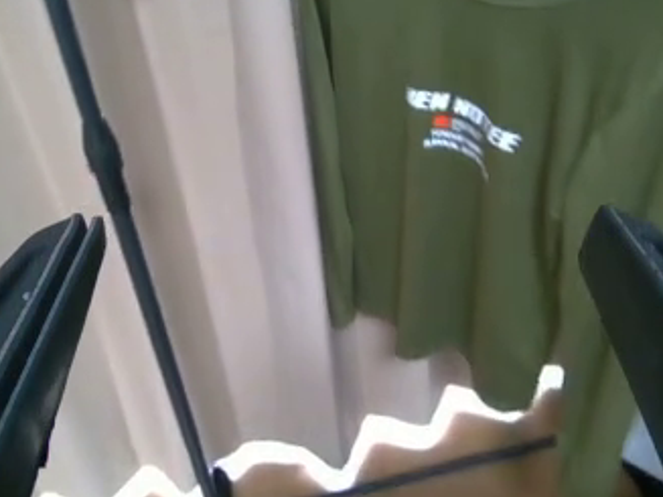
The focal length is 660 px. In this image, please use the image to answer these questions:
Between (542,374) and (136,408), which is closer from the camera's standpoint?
(542,374)

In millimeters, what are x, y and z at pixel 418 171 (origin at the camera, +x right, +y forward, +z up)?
(95, 765, 87)

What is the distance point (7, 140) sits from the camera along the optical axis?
2.665 ft

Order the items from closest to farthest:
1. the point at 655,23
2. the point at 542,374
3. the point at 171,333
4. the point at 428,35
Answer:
the point at 655,23
the point at 428,35
the point at 542,374
the point at 171,333

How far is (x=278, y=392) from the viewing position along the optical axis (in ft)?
3.849

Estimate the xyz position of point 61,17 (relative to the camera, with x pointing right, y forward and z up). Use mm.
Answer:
(-227, 554, 194)

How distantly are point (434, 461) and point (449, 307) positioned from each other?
521mm

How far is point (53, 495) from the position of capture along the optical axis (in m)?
1.221

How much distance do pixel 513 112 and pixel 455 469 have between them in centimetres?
82.4

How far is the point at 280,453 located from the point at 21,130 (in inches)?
30.30

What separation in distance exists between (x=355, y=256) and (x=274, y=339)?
0.758 feet

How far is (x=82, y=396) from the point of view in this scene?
1.061m

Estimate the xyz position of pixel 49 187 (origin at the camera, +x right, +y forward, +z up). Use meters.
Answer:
(-0.381, 0.884, 0.082)

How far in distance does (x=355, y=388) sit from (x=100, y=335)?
42.9cm

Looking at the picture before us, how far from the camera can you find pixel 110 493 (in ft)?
3.968

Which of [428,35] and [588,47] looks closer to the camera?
[588,47]

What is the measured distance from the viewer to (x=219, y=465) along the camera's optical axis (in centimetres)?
126.8

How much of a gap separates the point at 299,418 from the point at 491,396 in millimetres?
415

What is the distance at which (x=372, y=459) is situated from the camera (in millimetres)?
1285

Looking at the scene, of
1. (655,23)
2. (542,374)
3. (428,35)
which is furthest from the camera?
(542,374)

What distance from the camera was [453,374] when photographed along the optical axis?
1.161 m

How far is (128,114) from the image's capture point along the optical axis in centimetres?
81.4
